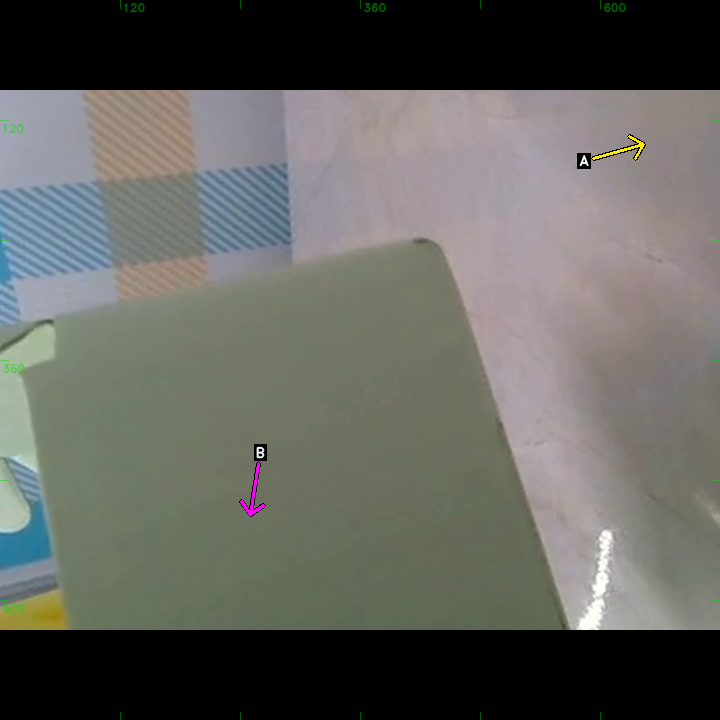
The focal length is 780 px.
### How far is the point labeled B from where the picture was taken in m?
0.068 m

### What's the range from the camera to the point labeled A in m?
0.220 m

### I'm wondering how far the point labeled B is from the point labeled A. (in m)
0.195 m

